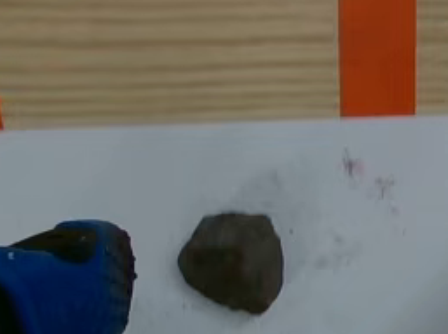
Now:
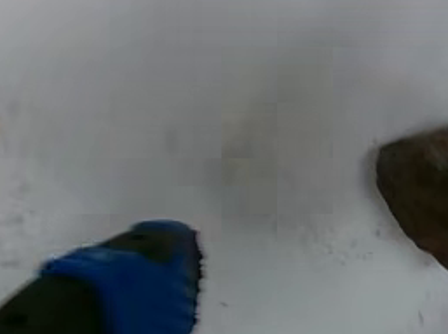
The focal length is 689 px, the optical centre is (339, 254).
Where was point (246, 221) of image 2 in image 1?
hidden
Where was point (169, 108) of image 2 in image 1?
[31, 229]
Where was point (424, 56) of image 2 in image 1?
[195, 181]
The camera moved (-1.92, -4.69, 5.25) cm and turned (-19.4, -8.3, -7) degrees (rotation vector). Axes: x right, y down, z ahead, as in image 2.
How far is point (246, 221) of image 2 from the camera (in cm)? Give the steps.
Match in image 1: hidden, so can't triangulate
Depth ≈ 12.3 cm
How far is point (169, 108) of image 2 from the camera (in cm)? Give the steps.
Match in image 1: (31, 229)
Lens distortion: small
With the camera's turn undone = (31, 229) rotated by (19.4, 8.3, 7) degrees = (145, -42)
Disparity in y = -42 − 108 = -150 px
Pixels from centre = -42 − 254 = -296 px
Depth = (focal length × move down − pixels from centre × move ahead) / disparity = (689 × (-4.69) − (-296) × 5.25) / (-150) = (-3231.41 − (-1554)) / (-150) = -1677.41 / (-150) = 11.2 cm
